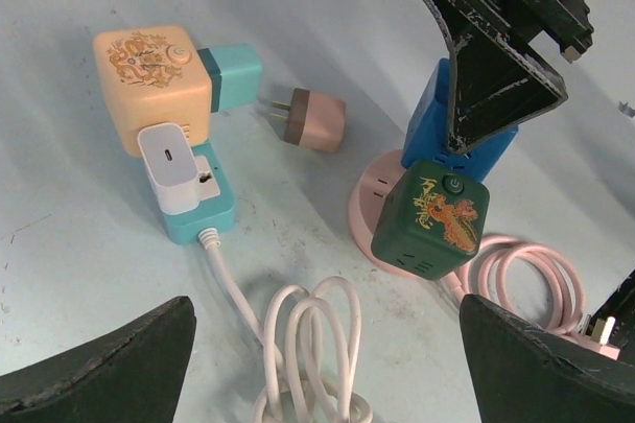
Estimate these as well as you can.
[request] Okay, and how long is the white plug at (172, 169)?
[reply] 5.5 centimeters
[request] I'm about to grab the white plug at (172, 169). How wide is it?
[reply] 2.8 centimeters
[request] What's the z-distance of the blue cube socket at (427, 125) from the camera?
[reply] 29.7 centimeters
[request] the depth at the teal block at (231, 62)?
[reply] 30.4 centimeters
